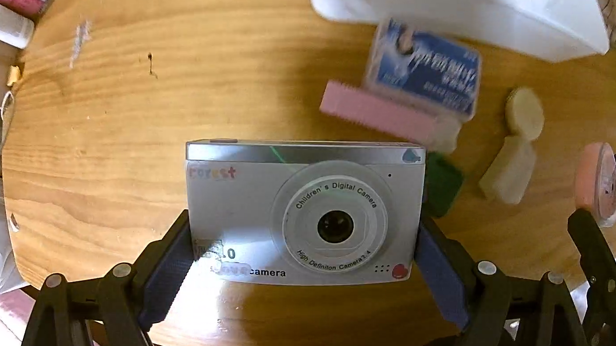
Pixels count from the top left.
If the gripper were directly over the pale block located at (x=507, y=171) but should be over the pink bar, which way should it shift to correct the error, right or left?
left
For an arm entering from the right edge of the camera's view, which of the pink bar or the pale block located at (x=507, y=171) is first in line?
the pale block
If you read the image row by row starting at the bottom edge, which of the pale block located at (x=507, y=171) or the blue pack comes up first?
the pale block
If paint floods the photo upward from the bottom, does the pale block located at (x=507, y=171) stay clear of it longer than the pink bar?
no
